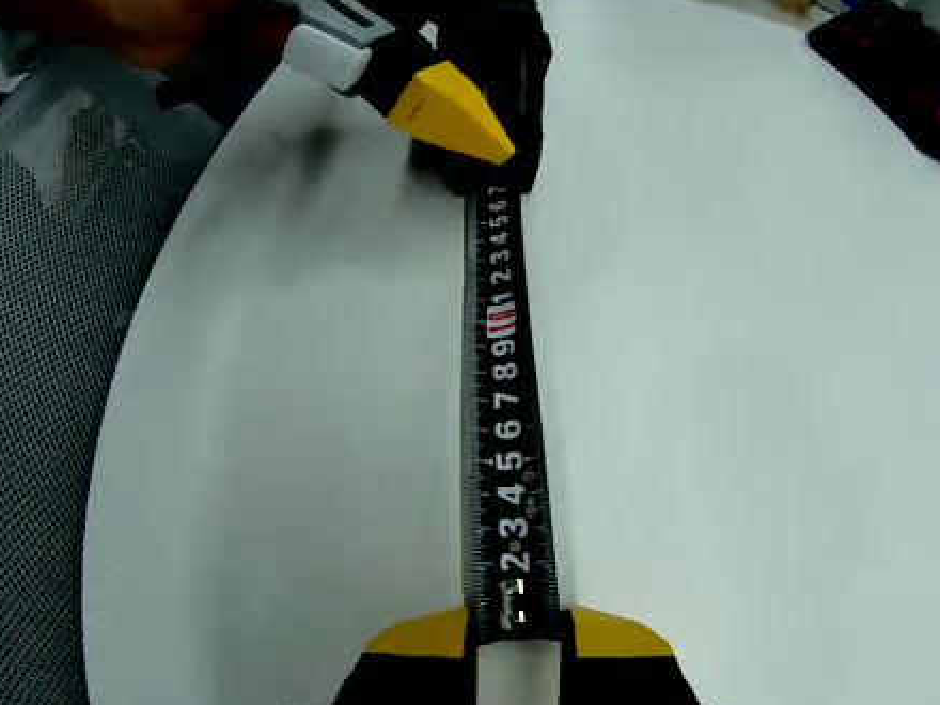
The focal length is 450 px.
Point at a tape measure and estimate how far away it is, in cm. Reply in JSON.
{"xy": [511, 562], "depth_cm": 10.9}
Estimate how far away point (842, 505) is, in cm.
13.4
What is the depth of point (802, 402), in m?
0.15
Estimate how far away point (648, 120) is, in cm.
21.8
